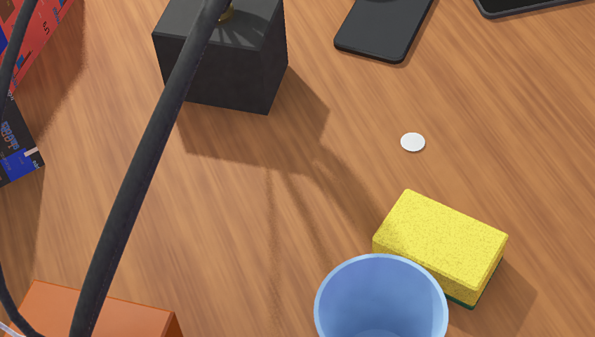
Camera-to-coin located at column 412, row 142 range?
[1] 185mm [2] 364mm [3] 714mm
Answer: 3
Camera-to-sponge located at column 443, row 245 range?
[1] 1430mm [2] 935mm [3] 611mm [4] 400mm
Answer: 3
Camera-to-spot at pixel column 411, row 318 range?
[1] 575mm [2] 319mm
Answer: 1
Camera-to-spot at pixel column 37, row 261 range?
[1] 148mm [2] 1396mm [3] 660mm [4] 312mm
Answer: 3
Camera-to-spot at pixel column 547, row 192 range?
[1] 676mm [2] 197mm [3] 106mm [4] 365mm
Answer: 1
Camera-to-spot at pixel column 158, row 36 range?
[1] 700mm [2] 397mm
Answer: 1
